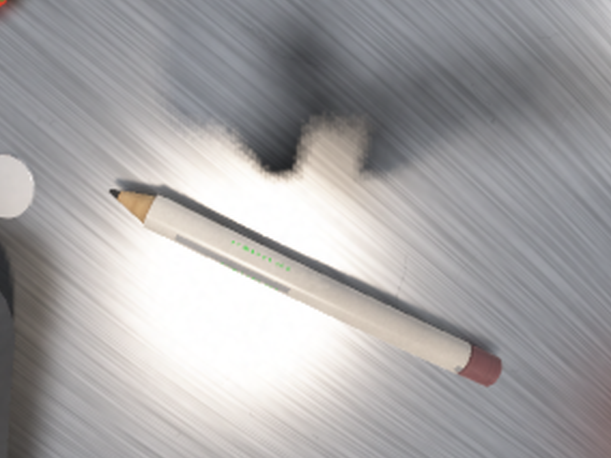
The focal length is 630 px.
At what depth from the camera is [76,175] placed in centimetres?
18.2

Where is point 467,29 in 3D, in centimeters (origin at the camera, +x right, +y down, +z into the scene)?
(4.7, -5.8, 17.1)

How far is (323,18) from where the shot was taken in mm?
170

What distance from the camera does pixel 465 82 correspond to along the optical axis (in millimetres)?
175

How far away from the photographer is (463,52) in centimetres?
17.3

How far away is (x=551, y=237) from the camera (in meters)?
0.188

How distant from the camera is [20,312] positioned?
0.638 ft

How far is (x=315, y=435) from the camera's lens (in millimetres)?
207

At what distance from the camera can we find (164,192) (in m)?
0.184
